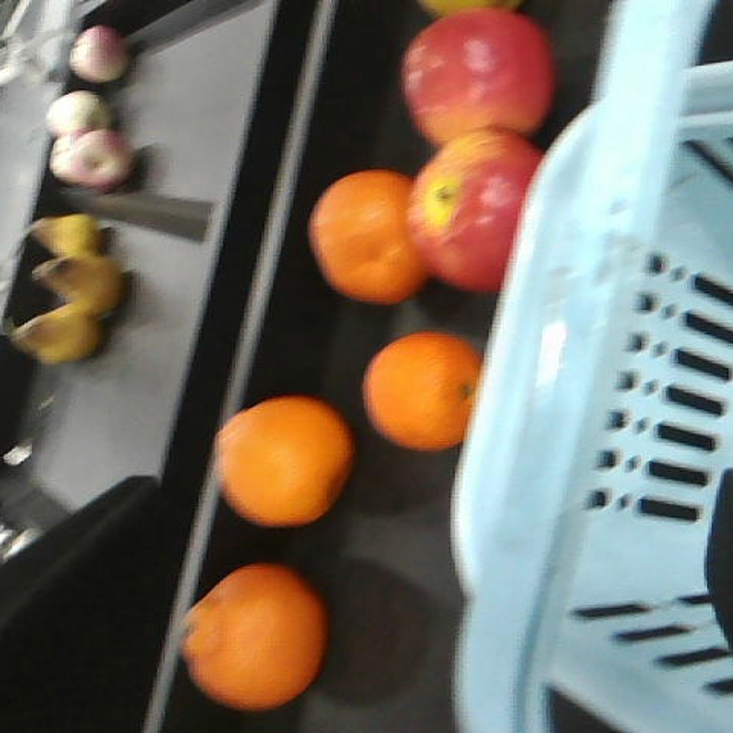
Q1. How far does the camera sit from the dark red apple located at [478, 69]? Give it in centimeters.
A1. About 44.3 cm

Q2. As seen by the hand camera, should the hand move up or down to line up on the dark red apple located at [478, 69]?
A2. Up

Q3. How far does the dark red apple located at [478, 69] sit to either side of the jaws? Give it in centimeters.
A3. 2.7 cm right

